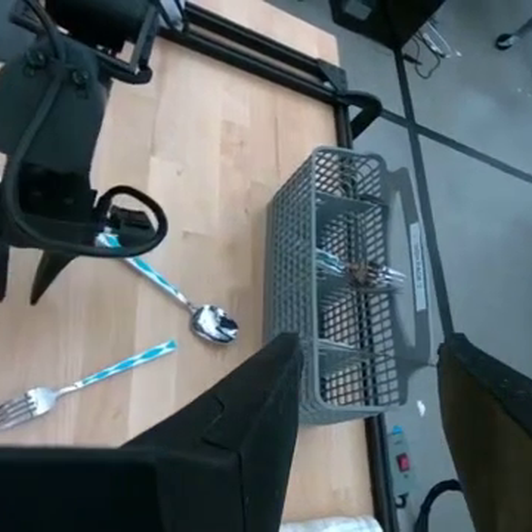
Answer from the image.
Question: I need to line up with the fork at (34,404). How far sideways? Tell me briefly.
Answer: My estimate is 10.8 inches to the left.

Question: Tell me how much farther the gripper must advance to line up with the fork at (34,404). Tell me briefly.
Answer: 10.3 inches forward.

Question: In the picture from the camera on the wrist, what's the up/down difference between the fork at (34,404) and the gripper's direction line? Tell me briefly.
Answer: It's 8.3 inches down.

